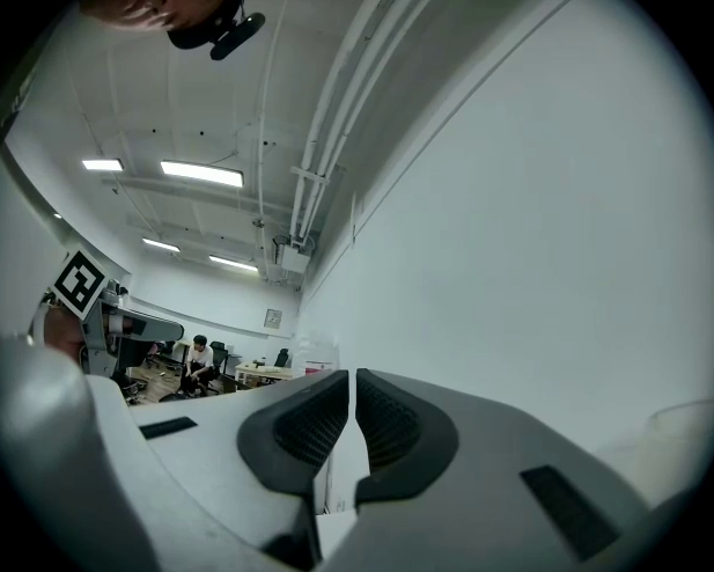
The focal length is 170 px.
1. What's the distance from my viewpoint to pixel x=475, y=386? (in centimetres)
32.3
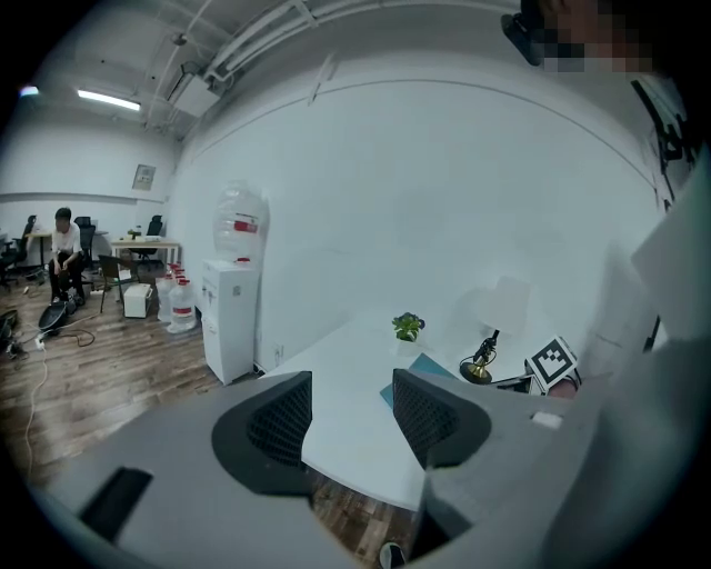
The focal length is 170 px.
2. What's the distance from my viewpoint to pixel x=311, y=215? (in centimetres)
86.5
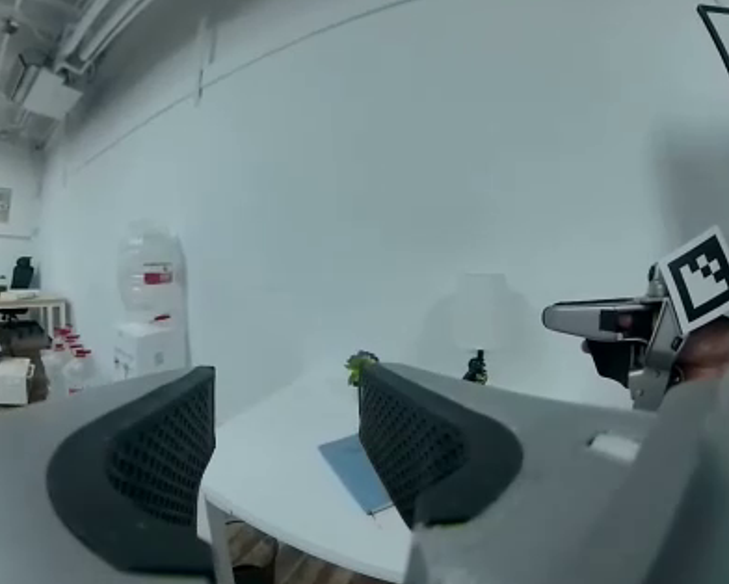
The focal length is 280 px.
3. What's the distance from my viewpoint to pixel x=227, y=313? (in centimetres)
117.7
